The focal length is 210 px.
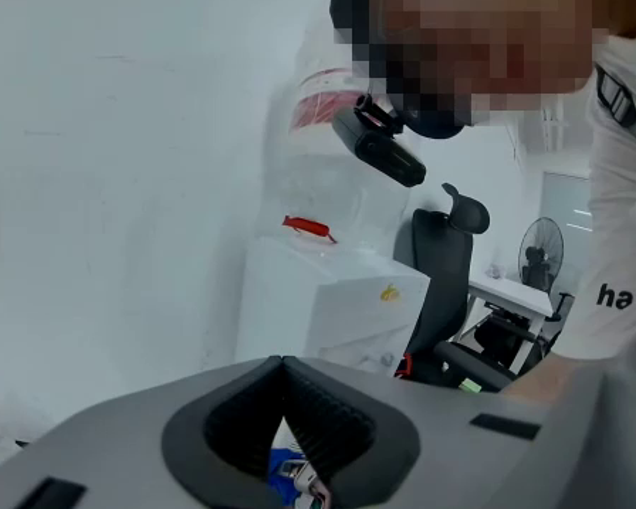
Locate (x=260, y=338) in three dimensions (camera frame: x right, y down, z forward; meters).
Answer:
(-0.105, 0.160, 0.377)

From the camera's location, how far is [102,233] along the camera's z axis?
272 mm

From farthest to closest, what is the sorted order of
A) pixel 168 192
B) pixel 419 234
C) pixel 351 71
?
1. pixel 419 234
2. pixel 168 192
3. pixel 351 71

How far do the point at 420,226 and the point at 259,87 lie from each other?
0.675 m

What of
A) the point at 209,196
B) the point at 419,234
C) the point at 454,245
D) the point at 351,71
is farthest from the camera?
the point at 454,245

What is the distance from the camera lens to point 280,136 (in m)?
0.435

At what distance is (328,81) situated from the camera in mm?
285

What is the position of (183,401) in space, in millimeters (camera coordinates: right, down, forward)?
(-45, 53, 57)

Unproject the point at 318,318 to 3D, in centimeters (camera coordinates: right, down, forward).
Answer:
(0.2, 8.0, 26.3)

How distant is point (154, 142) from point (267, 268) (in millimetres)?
321

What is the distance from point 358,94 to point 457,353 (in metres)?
0.642

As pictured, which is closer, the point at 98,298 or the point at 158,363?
the point at 98,298

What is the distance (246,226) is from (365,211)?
0.823 feet

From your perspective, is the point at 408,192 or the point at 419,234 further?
the point at 419,234

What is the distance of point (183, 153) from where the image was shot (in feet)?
1.080

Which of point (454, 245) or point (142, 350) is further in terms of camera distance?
point (454, 245)

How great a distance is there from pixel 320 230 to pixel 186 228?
0.261 meters

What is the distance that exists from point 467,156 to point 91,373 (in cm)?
180.0

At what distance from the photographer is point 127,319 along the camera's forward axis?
0.326 meters

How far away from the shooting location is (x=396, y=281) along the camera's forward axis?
33.1 centimetres

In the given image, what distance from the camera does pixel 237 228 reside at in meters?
0.429

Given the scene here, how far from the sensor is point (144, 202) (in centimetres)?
30.7

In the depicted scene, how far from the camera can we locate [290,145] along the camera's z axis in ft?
1.122
